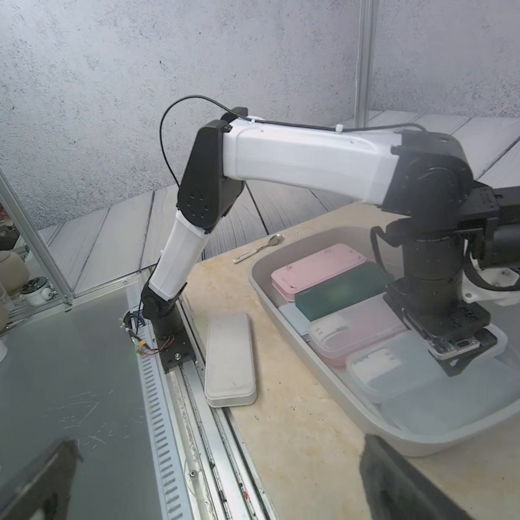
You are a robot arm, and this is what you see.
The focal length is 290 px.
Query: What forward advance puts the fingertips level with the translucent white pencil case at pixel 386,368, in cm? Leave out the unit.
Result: 27.7
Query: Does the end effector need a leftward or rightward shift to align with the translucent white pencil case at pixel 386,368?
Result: right
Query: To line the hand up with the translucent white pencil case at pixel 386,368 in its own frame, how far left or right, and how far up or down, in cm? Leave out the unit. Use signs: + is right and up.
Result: [25.1, -23.3]
